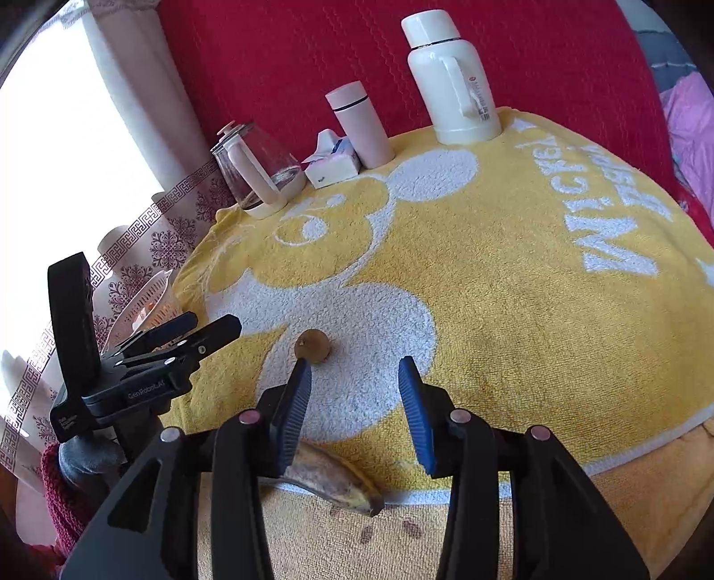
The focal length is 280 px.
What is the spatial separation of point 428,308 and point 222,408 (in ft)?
0.660

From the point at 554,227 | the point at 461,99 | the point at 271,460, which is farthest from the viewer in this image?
the point at 461,99

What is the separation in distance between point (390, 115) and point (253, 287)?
68.1cm

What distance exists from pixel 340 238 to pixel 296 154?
69.5 cm

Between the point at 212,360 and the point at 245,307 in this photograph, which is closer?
the point at 212,360

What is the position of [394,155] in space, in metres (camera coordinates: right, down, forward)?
(0.072, -0.253, 0.456)

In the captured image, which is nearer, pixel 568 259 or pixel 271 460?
pixel 271 460

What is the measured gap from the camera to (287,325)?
0.853 ft

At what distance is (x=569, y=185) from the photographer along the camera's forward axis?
8.30 inches

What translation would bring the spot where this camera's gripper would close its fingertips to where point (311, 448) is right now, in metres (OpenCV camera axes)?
(-0.026, 0.051, 0.007)

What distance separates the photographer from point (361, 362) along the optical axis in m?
0.194

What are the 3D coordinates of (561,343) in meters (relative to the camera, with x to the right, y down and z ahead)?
(0.126, 0.030, 0.131)

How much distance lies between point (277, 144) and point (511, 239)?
0.473 meters

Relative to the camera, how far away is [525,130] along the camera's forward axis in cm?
33.6

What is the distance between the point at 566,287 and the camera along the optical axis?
15.2cm

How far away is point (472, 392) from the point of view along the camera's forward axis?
14.1 cm

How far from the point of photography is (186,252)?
2.385ft

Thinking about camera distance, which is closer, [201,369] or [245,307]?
[201,369]

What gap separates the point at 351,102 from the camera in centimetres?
36.1

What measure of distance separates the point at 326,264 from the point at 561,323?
23.6 cm

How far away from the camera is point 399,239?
10.72 inches

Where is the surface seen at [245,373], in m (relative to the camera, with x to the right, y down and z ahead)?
(-0.105, 0.076, 0.238)

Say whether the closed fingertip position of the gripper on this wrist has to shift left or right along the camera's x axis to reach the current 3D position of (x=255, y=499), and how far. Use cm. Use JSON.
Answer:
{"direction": "left", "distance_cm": 2.5}

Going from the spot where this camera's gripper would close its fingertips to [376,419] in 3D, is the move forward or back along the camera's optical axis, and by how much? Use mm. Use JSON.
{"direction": "forward", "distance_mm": 26}

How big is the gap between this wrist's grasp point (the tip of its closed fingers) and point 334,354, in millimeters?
83

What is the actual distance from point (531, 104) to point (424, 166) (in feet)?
1.927

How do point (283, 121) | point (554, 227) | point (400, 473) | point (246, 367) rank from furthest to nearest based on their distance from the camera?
point (283, 121) → point (246, 367) → point (554, 227) → point (400, 473)
